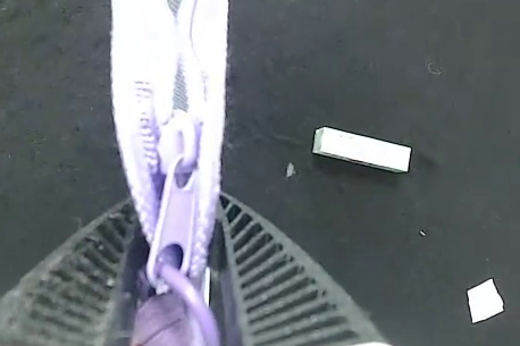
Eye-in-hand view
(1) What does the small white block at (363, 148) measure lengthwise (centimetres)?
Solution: 6.3 cm.
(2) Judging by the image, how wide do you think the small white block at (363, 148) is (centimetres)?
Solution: 1.9 cm.
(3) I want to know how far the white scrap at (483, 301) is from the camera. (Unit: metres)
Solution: 0.332 m.
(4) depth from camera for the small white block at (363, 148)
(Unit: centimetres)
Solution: 32.4 cm.
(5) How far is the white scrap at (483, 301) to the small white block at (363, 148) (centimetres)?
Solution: 12.7 cm.
